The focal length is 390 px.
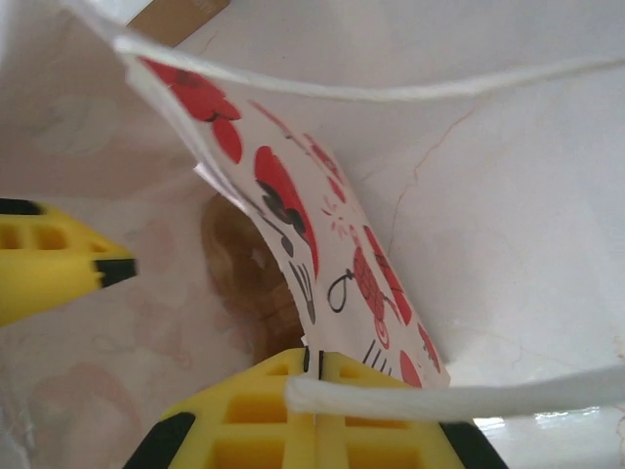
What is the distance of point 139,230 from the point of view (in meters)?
0.240

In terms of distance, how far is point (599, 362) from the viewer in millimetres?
268

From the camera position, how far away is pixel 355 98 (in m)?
0.332

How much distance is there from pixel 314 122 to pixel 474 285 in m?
0.192

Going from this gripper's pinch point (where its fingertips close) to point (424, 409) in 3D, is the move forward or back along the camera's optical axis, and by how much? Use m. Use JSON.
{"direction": "back", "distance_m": 0.029}

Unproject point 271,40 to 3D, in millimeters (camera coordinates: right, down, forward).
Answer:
(-36, -183, 360)

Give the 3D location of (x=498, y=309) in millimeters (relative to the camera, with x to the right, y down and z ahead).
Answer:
(143, 57, 291)

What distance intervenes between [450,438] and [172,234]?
0.240 meters

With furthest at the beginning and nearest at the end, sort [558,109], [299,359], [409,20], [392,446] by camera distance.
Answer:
[409,20]
[558,109]
[299,359]
[392,446]

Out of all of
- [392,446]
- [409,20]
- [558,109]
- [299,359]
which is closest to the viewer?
[392,446]

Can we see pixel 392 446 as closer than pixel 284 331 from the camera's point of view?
Yes

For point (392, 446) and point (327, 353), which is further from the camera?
point (327, 353)

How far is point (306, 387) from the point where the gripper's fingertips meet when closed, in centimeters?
2.4

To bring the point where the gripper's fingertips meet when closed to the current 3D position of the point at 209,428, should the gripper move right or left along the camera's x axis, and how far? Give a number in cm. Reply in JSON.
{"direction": "left", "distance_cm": 1.7}

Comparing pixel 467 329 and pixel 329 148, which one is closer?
pixel 467 329

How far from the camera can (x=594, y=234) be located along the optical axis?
271 mm

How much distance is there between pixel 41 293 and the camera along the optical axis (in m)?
0.132

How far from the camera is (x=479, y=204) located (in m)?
0.297

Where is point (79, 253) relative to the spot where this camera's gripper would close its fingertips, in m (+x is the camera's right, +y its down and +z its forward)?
(-0.081, -0.027, 0.037)

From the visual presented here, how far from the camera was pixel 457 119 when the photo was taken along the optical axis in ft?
0.996

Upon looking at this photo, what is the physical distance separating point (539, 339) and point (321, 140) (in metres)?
0.234

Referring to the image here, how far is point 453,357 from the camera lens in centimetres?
30.1

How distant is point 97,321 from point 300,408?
0.559 ft

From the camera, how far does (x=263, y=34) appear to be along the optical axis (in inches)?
14.31

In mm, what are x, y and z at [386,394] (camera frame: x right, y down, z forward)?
(14, 29, 69)

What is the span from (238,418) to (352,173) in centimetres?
28.0

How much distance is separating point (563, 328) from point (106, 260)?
0.298m
